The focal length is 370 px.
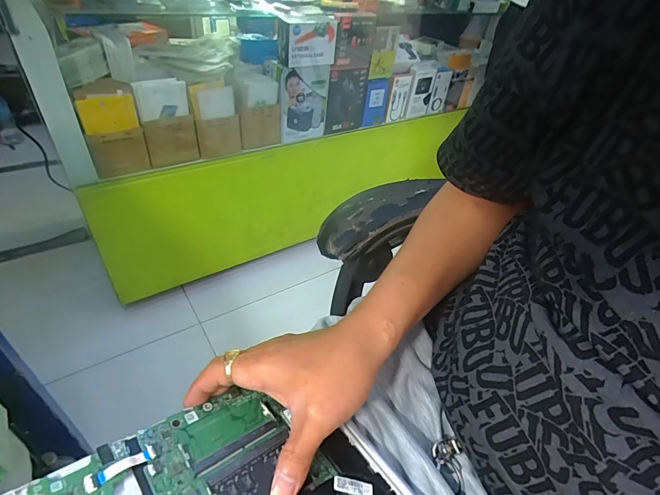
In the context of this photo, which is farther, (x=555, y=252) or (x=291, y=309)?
(x=291, y=309)

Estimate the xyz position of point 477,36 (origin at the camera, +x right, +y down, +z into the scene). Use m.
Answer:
(0.804, -1.151, 2.005)

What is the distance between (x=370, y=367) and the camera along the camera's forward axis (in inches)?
10.97

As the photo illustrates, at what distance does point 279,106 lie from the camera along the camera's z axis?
1027mm

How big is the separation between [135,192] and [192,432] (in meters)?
0.799

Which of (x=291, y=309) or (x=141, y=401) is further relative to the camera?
(x=291, y=309)

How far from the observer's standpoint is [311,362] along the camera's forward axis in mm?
271

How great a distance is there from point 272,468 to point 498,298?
224 millimetres

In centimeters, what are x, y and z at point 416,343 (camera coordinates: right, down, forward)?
(8.9, 9.9, 37.9)

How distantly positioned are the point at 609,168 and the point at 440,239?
15.9 centimetres

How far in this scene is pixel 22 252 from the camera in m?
1.305

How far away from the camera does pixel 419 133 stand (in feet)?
4.745

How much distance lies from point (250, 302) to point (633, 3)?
1.151 meters

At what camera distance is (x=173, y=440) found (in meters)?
0.264

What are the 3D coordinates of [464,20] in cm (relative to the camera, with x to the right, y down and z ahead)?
(72.1, -121.5, 197.4)

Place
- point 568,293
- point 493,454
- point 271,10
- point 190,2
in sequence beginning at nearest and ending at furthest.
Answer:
1. point 568,293
2. point 493,454
3. point 190,2
4. point 271,10

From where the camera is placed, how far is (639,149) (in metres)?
0.192

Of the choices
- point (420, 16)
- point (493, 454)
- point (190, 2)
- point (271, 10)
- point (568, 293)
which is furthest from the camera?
point (420, 16)

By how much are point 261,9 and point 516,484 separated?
4.124 ft

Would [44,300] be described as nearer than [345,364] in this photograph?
No

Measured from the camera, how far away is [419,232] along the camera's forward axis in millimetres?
364

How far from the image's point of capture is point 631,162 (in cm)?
19.6

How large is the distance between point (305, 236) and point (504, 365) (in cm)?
113.2
